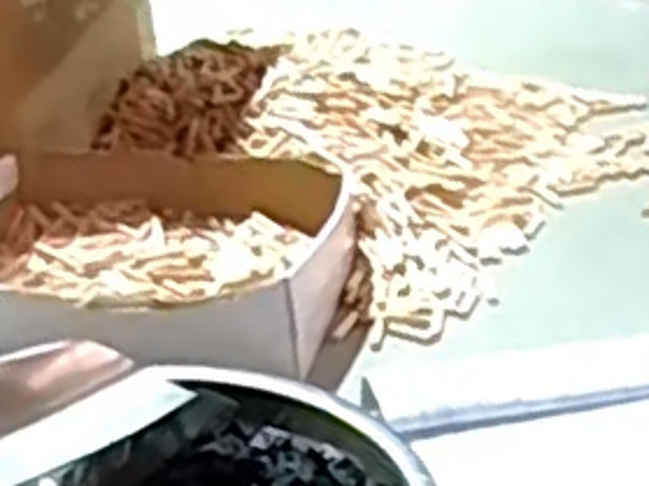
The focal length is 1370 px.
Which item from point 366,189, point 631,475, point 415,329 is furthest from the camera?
point 366,189

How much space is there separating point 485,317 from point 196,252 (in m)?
0.175

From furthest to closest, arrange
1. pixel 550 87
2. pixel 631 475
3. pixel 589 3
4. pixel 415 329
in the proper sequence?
1. pixel 589 3
2. pixel 550 87
3. pixel 415 329
4. pixel 631 475

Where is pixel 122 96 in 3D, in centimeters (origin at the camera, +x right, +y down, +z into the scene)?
(-15.0, -10.9, 101.6)

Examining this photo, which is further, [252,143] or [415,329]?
[252,143]

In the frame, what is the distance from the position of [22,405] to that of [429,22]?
2.709 ft

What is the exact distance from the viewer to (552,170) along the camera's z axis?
37.79 inches

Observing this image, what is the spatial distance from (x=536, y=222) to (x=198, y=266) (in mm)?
233

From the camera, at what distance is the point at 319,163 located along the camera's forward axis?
34.58 inches

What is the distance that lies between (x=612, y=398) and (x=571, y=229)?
0.226 metres

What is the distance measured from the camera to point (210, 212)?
87.7 cm

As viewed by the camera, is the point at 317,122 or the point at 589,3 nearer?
the point at 317,122

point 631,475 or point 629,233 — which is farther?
point 629,233

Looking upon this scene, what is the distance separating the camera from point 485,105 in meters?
1.044

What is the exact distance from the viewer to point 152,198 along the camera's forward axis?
87.8 cm

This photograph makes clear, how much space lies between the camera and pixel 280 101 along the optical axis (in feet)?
3.117

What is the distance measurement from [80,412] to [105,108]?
44.1 centimetres

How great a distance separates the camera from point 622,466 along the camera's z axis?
64.3 cm

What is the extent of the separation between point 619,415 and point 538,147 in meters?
0.354

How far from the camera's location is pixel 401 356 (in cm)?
75.4

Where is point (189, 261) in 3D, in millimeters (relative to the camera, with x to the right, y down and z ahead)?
(-80, 11, 811)

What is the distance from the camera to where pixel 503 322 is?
797mm

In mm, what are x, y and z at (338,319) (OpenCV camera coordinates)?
(8, 45, 800)
